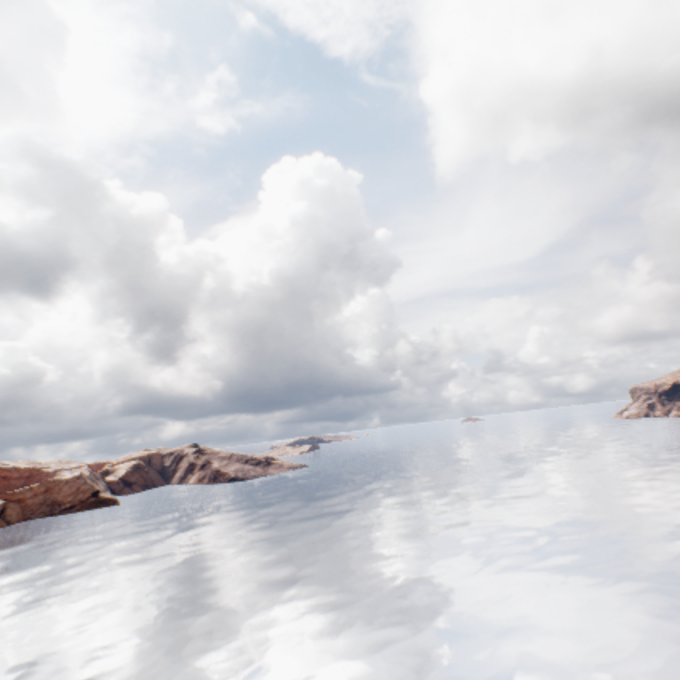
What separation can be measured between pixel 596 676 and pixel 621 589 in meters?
10.3

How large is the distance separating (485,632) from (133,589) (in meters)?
31.0

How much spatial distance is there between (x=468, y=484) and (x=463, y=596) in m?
46.7

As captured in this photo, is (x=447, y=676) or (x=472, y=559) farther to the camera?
(x=472, y=559)

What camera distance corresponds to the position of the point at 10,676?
28873 millimetres

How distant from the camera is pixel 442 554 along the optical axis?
40.6 m

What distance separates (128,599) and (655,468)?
66863mm

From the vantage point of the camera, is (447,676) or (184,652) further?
(184,652)

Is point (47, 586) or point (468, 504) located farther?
point (468, 504)

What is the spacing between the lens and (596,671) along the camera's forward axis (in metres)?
20.3

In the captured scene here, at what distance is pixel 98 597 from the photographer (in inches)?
1654

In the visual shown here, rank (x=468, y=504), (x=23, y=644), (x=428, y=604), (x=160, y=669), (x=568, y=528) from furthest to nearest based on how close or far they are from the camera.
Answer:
1. (x=468, y=504)
2. (x=568, y=528)
3. (x=23, y=644)
4. (x=428, y=604)
5. (x=160, y=669)

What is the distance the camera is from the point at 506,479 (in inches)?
2963

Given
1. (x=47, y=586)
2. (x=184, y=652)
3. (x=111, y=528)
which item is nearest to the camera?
(x=184, y=652)

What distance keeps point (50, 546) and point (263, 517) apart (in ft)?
92.7

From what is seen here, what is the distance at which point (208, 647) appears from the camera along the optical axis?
2878cm

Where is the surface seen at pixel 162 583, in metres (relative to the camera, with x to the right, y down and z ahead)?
(-15.08, 21.32, 43.69)

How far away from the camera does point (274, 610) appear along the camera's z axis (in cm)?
3315

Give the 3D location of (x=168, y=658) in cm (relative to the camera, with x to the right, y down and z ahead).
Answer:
(-945, 1803, 2805)

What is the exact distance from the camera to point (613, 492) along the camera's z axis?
55931 millimetres

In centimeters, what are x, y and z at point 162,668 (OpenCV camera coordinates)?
(-942, 1783, 2693)

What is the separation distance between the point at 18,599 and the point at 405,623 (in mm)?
36453

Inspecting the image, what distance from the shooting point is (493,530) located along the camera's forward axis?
46.1 meters
